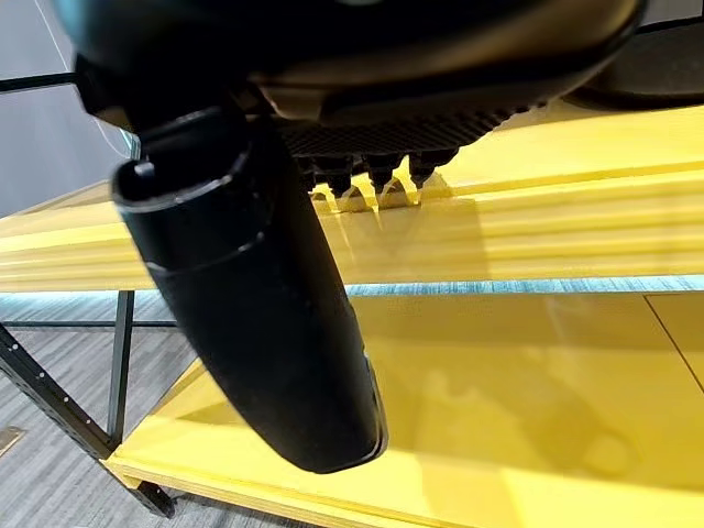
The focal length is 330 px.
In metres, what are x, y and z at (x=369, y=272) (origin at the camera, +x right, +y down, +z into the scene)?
(0.010, -0.001, 0.185)

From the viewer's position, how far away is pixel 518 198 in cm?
14.0

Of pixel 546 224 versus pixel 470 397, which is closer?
pixel 546 224

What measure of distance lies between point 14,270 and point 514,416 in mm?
569

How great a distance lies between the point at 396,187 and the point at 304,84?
112 millimetres

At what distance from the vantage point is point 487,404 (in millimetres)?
464

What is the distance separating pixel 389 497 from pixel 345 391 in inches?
16.31

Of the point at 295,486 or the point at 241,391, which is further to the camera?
the point at 295,486

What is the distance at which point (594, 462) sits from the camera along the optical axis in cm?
37.6

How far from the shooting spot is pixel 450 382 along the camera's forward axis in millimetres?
507

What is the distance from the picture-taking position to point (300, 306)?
0.200 feet

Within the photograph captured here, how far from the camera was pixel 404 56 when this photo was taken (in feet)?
0.165

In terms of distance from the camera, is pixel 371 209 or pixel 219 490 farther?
pixel 219 490

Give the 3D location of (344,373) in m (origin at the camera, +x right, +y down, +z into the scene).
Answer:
(-0.001, 0.021, 0.069)

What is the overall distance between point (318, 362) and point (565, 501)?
43.9cm

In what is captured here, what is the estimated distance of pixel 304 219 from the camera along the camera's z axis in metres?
0.061

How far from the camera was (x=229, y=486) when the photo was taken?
0.496 meters

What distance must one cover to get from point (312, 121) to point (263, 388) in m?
0.053

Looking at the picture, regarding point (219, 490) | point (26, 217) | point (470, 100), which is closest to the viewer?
point (470, 100)

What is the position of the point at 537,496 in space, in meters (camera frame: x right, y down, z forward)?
(0.206, 0.247, 0.363)

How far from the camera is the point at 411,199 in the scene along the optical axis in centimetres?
15.8

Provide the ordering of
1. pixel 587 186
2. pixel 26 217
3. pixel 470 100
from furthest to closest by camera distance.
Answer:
pixel 26 217 > pixel 587 186 > pixel 470 100

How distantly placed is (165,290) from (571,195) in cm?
14.6
